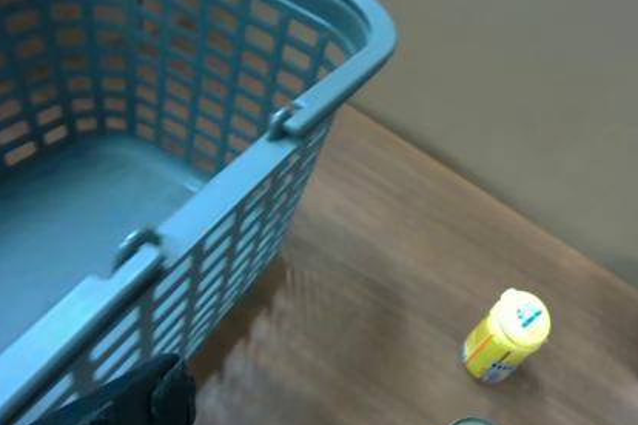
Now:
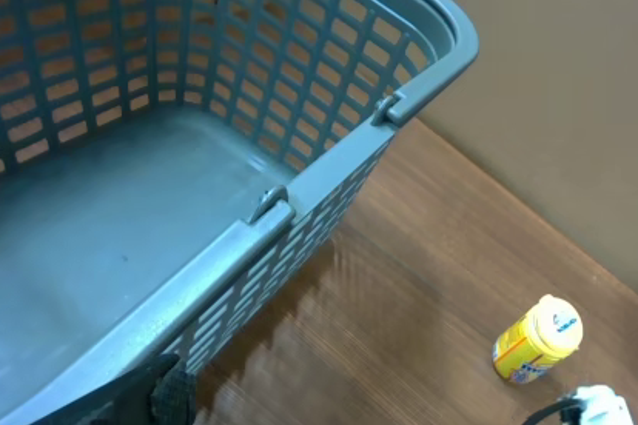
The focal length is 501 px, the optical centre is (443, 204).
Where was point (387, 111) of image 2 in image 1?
[284, 124]
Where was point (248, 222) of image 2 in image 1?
[105, 274]
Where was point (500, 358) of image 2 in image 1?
[469, 358]
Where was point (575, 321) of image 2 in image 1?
[540, 312]
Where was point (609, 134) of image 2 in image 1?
[562, 114]
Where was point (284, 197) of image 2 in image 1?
[152, 239]
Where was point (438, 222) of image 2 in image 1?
[396, 223]
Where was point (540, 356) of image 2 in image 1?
[508, 353]
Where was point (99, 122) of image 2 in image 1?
[9, 161]
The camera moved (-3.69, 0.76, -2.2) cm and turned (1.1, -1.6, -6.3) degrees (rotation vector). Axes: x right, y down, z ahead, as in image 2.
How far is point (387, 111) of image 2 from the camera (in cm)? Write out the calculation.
Same point in image 1: (284, 124)
Lens distortion: small
Without the rotation = (284, 124) rotated by (-1.1, 1.6, 6.3) degrees = (309, 118)
Disparity in x = 309 - 387 = -78 px
Pixels from centre = 309 - 443 = -134 px
Depth = (focal length · move right - pixels from centre · move ahead) / disparity = (501 · (-3.69) - (-134) · (-2.2)) / (-78) = (-1848.69 - 294.8) / (-78) = -2143.49 / (-78) = 27.5 cm
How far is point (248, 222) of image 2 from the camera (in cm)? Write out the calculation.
Same point in image 1: (105, 274)
Lens distortion: small
Without the rotation = (105, 274) rotated by (-1.1, 1.6, 6.3) degrees = (118, 246)
Disparity in x = 118 - 248 = -130 px
Pixels from centre = 118 - 443 = -325 px
Depth = (focal length · move right - pixels from centre · move ahead) / disparity = (501 · (-3.69) - (-325) · (-2.2)) / (-130) = (-1848.69 - 715) / (-130) = -2563.69 / (-130) = 19.7 cm
